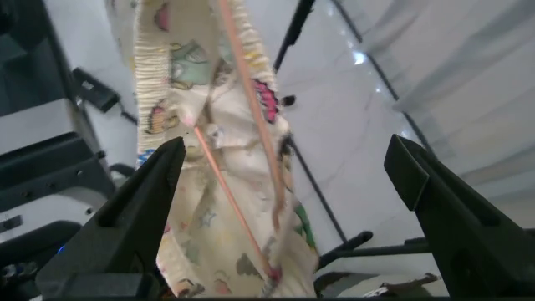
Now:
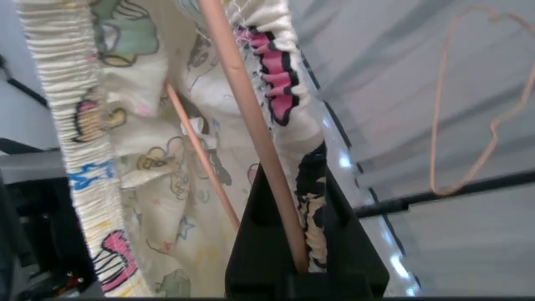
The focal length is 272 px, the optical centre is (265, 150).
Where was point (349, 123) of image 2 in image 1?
[434, 134]
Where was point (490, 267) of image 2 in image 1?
out of view
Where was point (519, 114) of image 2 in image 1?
out of view
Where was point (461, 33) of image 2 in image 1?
out of view
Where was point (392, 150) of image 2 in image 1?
[491, 165]
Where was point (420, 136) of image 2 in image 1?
[530, 149]
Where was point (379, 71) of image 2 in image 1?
[470, 76]
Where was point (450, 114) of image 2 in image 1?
out of view
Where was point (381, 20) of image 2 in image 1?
[471, 19]
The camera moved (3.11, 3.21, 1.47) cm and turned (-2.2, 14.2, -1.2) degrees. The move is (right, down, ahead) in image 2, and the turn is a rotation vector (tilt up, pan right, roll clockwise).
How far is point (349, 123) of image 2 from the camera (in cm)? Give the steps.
Same point in image 1: (434, 134)
Lens distortion: small
With the camera's turn undone = (434, 134) rotated by (2.2, -14.2, 1.2) degrees = (352, 128)
Parallax in y = 128 − 123 = 5 px, too small to triangulate
Depth ≈ 153.4 cm
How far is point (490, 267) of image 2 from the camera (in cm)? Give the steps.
Same point in image 1: out of view, so can't triangulate
Depth ≈ 113.2 cm
